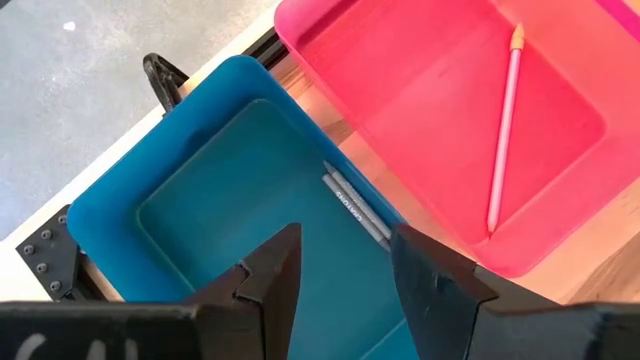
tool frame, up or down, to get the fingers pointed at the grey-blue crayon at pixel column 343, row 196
down
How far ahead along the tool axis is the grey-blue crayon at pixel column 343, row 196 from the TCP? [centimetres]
17
